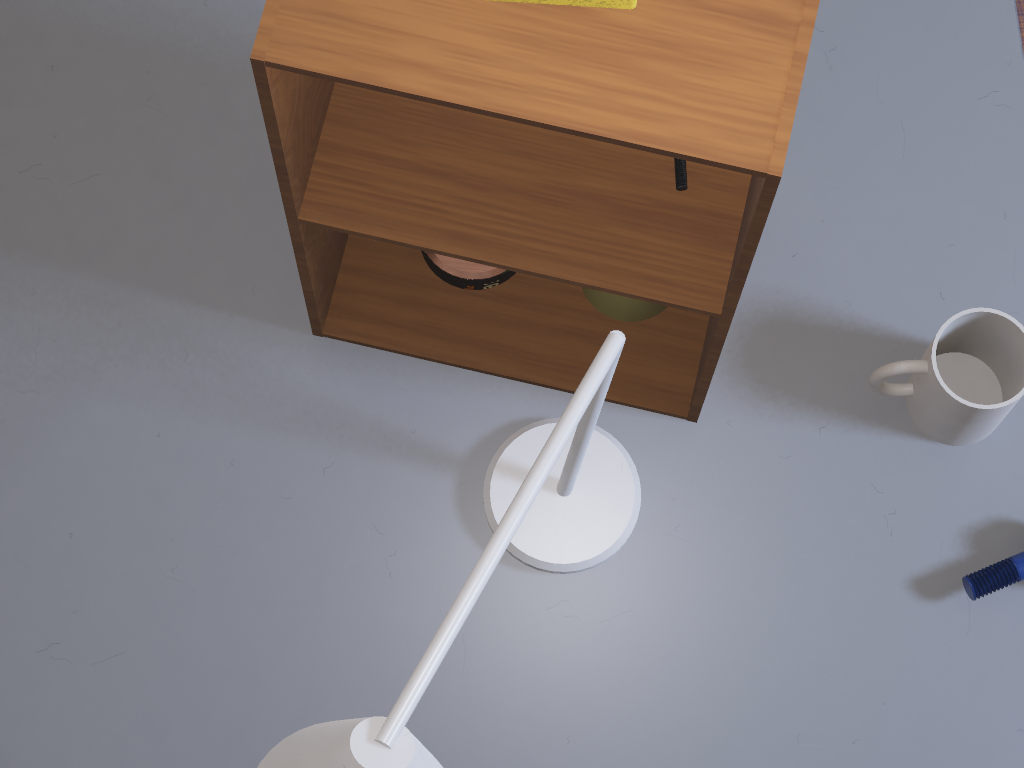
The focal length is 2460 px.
**Is the spot at (x=58, y=389) more than 4 metres from where the picture was taken?**
No

**Is the bolt at (x=994, y=577) more than 3 metres from where the picture was taken?**
No

**Is the mug at (x=969, y=370) more than 4 metres from where the picture was taken?**
No

**Is the spot at (x=693, y=271) more than 0.7 metres from where the picture was taken?**
Yes

**Is the spot at (x=596, y=331) more than 0.89 metres from where the picture was taken?**
Yes

